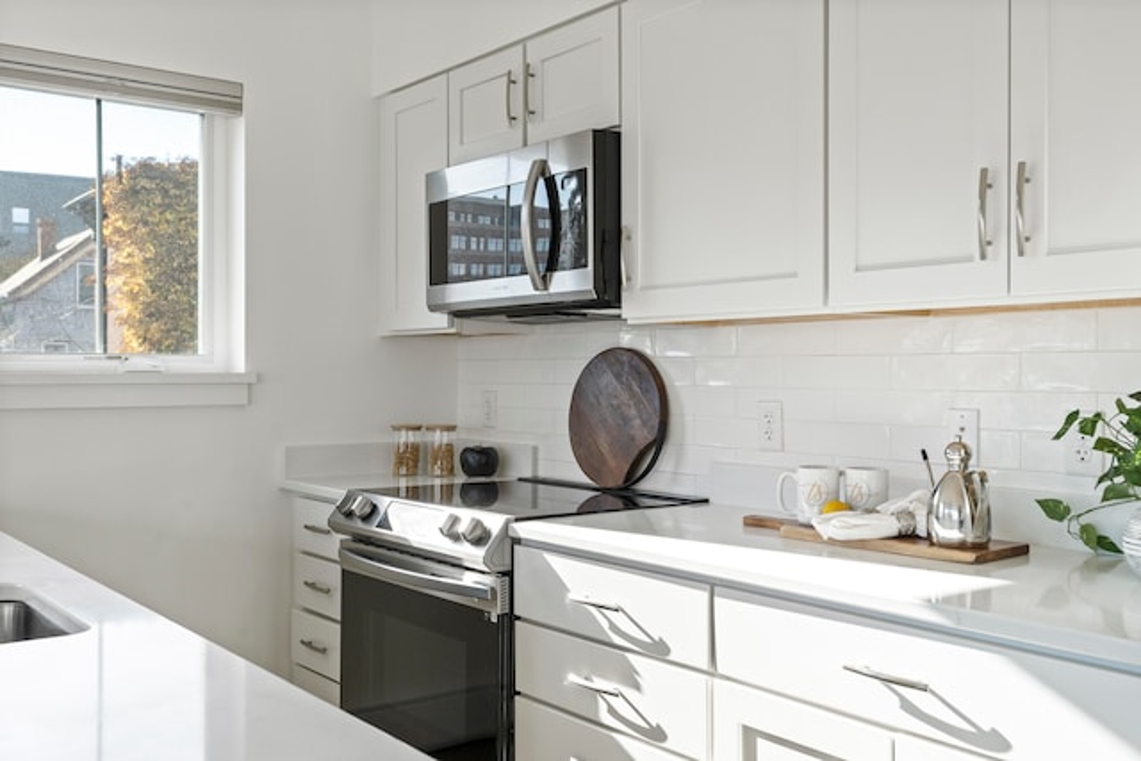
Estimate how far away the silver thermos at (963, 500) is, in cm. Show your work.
Edges: (959, 438), (959, 548)
Physical size parallel to the image plane ~ 20.0 cm
Size in pixels = 548 - 438 = 110 px
Focal length ~ 1100 px
Distance = focal length * physical size / size in pixels = 1100 * 20.0 / 110 = 200.0 cm
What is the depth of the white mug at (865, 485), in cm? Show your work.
Edges: (843, 488), (889, 488)
Physical size parallel to the image plane ~ 9.6 cm
Size in pixels = 889 - 843 = 46 px
Distance = focal length * physical size / size in pixels = 1100 * 9.6 / 46 = 229.6 cm
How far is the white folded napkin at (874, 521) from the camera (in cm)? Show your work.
Edges: (812, 519), (926, 513)
Physical size parallel to the image plane ~ 22.2 cm
Size in pixels = sqrt((926 - 812)**2 + (519 - 513)**2) = 114 px
Distance = focal length * physical size / size in pixels = 1100 * 22.2 / 114 = 214.2 cm
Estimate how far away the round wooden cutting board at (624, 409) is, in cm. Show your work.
Edges: (618, 346), (618, 489)
Physical size parallel to the image plane ~ 40.1 cm
Size in pixels = 489 - 346 = 143 px
Distance = focal length * physical size / size in pixels = 1100 * 40.1 / 143 = 308.5 cm
